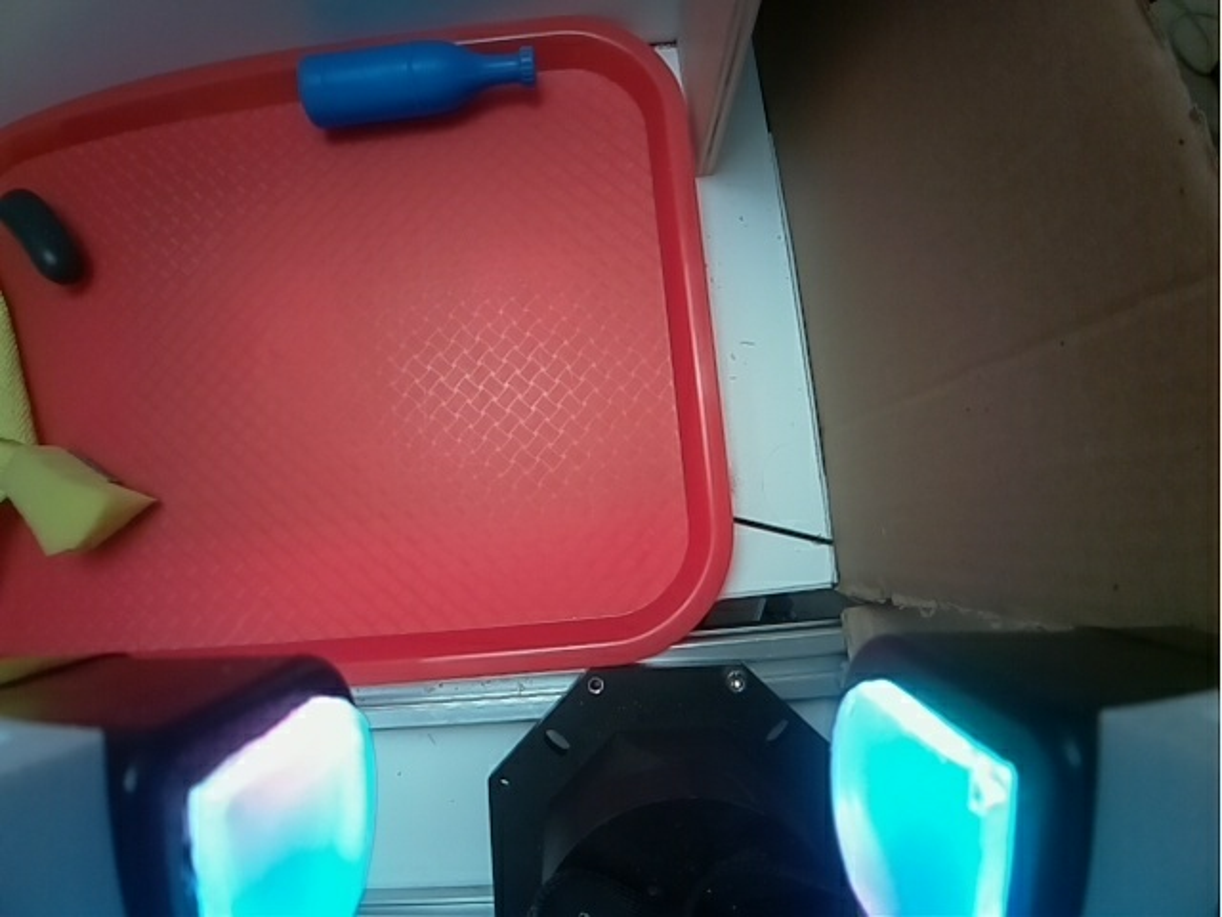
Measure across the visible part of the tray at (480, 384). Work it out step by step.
Actual size ≈ 27.1 cm
Opposite edges: (330, 138), (373, 683)
Size in pixels = sqrt((373 - 330)^2 + (683 - 138)^2) = 547 px
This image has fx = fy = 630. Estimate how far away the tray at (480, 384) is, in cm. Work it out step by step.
Distance from the camera = focal length * actual size / size in pixels = 630 * 27.1 / 547 = 31.2 cm
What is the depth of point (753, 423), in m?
0.305
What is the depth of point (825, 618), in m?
0.302
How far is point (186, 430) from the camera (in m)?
0.306
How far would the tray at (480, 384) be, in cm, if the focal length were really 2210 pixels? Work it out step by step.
Distance from the camera = focal length * actual size / size in pixels = 2210 * 27.1 / 547 = 109.5 cm
